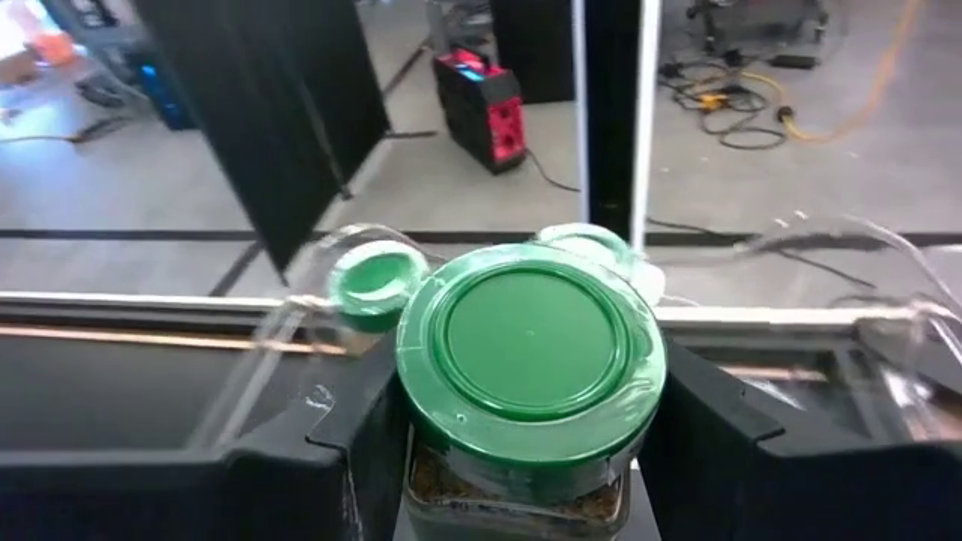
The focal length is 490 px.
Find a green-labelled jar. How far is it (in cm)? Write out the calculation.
Position in the image: (532, 347)
Edges: (403, 314), (647, 425)
Size in pixels = sqrt((647 - 403)^2 + (425 - 314)^2) = 268 px
Physical size: about 4.5 cm
Depth = focal length * physical size / size in pixels = 490 * 4.5 / 268 = 8.2 cm
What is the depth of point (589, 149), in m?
1.179
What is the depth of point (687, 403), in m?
0.073
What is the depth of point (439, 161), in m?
2.220
